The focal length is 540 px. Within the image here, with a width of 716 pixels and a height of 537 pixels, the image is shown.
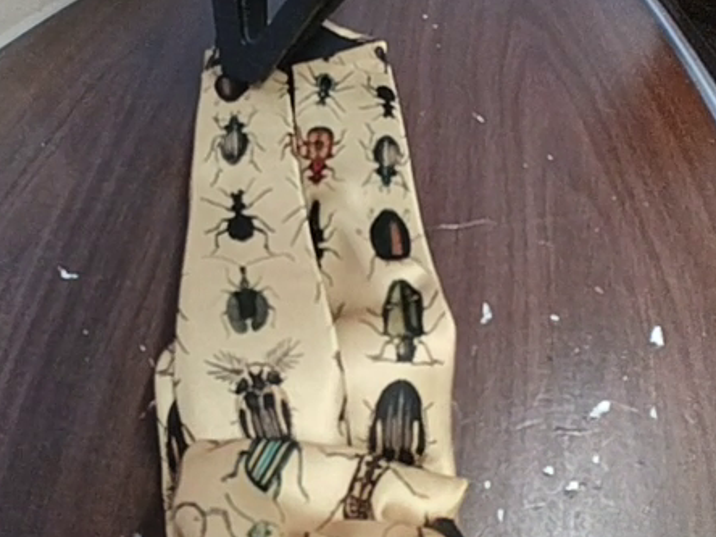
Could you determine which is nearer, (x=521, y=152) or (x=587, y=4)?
(x=521, y=152)

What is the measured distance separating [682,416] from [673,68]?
0.198 metres

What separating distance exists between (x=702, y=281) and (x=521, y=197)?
69mm

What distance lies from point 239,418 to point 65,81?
0.200m

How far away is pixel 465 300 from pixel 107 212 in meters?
0.120

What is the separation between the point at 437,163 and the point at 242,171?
0.068 meters

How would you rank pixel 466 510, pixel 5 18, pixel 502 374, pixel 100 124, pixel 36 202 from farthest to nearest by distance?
1. pixel 5 18
2. pixel 100 124
3. pixel 36 202
4. pixel 502 374
5. pixel 466 510

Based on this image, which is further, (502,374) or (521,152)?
(521,152)

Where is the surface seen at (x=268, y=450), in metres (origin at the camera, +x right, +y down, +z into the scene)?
(-0.017, 0.035, 0.098)

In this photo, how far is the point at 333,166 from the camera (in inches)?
6.79

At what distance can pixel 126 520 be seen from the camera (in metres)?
0.110

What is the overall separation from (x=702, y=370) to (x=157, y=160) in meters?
0.194

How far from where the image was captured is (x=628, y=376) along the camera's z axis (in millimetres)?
136

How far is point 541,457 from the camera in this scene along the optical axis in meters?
0.123

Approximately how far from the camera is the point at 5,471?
0.114 metres

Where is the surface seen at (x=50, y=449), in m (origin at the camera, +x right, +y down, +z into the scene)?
(-0.079, 0.047, 0.119)

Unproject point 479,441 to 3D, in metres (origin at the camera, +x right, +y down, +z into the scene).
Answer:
(0.030, 0.042, 0.125)

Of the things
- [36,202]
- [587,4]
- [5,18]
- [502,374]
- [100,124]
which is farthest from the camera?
[587,4]

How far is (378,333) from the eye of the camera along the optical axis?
134 millimetres

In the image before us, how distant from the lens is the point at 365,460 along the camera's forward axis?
0.100 meters

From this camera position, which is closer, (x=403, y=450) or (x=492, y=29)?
(x=403, y=450)

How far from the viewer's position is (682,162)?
0.192m

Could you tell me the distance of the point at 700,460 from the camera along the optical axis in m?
0.120
